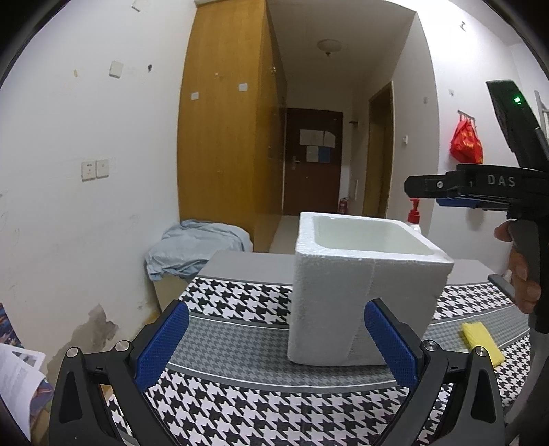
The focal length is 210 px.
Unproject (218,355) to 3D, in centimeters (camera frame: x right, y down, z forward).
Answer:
(-7.9, 16.1, 25.2)

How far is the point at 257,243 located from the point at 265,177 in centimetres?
61.5

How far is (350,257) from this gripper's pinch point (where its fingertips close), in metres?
0.086

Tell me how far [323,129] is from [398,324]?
3986 mm

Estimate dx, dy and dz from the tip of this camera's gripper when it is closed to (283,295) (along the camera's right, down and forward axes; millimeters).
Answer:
(14, 75, 266)

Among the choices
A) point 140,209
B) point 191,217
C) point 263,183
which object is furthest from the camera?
point 263,183

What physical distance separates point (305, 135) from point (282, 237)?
6.565 ft

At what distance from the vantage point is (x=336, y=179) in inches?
145.86

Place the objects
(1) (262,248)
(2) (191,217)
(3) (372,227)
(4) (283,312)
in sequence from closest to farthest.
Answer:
(3) (372,227)
(4) (283,312)
(2) (191,217)
(1) (262,248)

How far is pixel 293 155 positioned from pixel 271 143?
174.3 cm

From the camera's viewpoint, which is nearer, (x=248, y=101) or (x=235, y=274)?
(x=235, y=274)

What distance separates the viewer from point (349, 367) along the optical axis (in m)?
0.234

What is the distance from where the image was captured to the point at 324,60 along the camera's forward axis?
2.102 m

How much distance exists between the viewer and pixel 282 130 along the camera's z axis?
3.022 metres

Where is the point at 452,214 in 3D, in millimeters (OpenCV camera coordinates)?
(1311, -179, 1155)

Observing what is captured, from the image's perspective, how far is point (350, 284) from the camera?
0.188 metres

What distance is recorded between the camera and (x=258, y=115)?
1.321m

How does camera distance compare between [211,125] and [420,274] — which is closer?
[420,274]

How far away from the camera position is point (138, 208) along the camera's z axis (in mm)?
1023

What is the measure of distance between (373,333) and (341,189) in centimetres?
396.0

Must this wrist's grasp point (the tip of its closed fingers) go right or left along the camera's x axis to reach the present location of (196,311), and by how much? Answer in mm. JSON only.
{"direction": "left", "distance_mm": 140}

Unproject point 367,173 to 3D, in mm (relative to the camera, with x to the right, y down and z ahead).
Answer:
(1252, -896, 2614)

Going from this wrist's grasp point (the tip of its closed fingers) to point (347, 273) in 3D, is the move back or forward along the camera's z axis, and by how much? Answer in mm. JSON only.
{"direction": "forward", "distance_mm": 54}

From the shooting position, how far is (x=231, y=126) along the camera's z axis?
4.130ft

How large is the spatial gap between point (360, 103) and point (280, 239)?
2.517 meters

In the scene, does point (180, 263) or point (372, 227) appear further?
point (180, 263)

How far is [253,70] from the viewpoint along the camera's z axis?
1.103 meters
